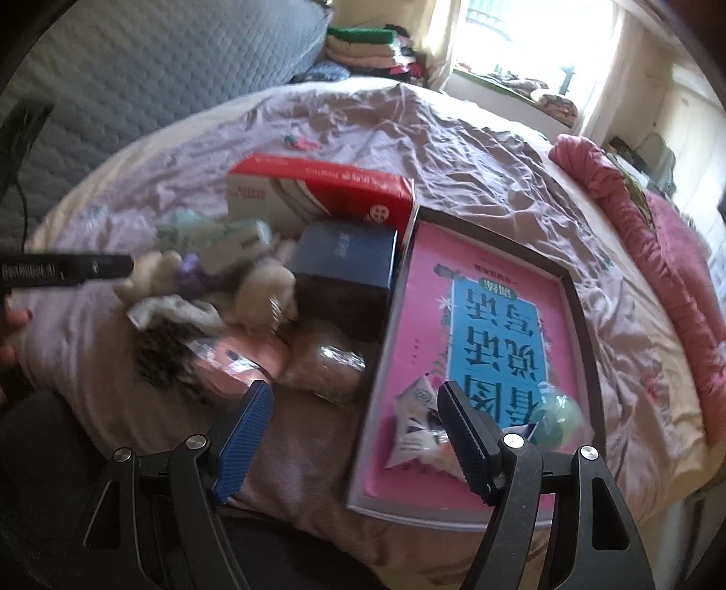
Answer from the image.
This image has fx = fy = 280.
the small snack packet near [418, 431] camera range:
6.2 in
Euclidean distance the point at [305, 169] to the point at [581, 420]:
12.8 in
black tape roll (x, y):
not in frame
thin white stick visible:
no
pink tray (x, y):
[454, 291]
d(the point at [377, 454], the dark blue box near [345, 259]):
5.3 in
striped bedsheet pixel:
no striped bedsheet in view
